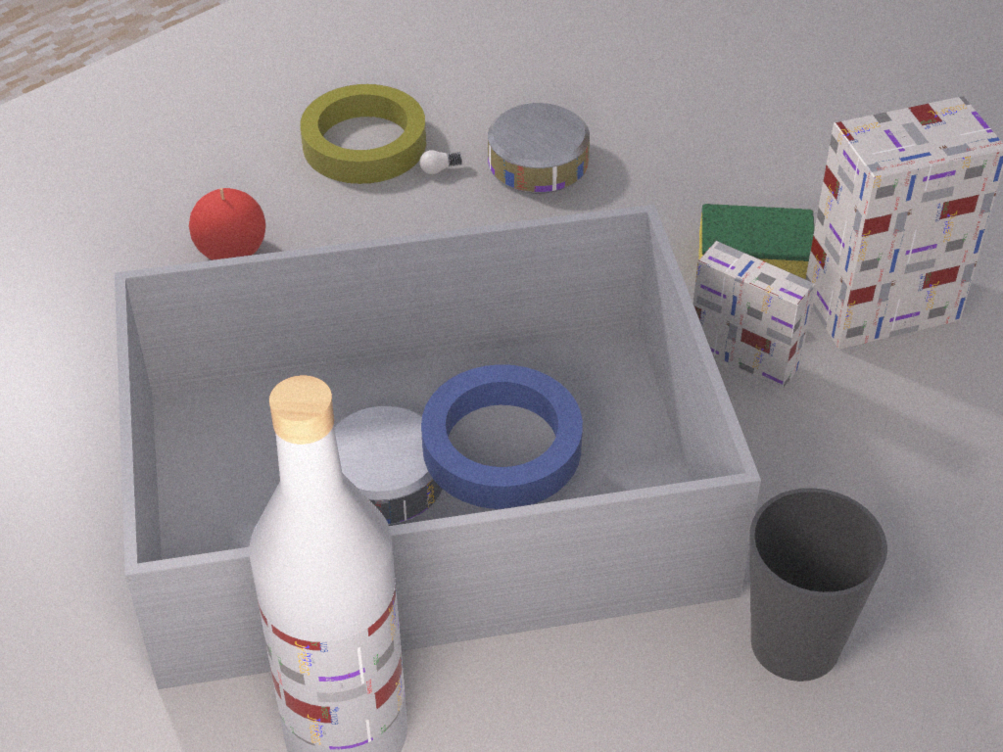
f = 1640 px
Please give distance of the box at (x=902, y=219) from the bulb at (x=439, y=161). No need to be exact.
About 0.40 m, straight-line.
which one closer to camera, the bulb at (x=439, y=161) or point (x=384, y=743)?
It's point (x=384, y=743).
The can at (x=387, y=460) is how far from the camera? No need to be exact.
The can at (x=387, y=460) sits about 1.11 m away.
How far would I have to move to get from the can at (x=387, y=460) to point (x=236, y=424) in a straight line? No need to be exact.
Looks like 0.14 m.
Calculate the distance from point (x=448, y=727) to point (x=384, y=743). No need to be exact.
Somewhere around 0.05 m.
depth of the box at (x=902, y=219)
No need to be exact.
1.15 m, roughly.
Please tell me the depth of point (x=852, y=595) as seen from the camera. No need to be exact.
Estimated at 0.95 m.
